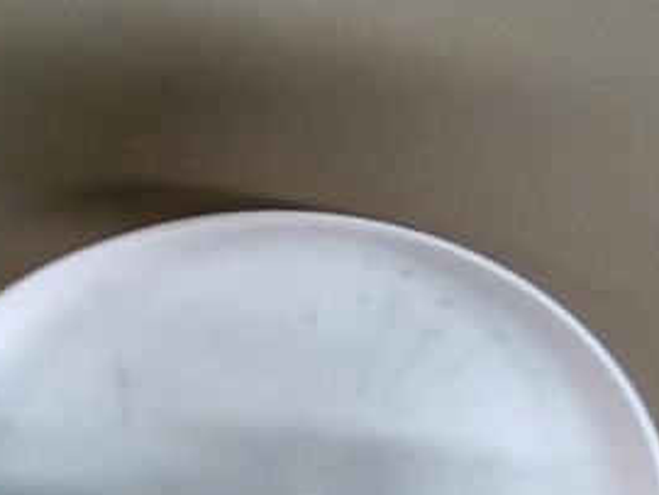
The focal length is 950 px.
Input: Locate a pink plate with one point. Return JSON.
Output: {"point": [303, 405]}
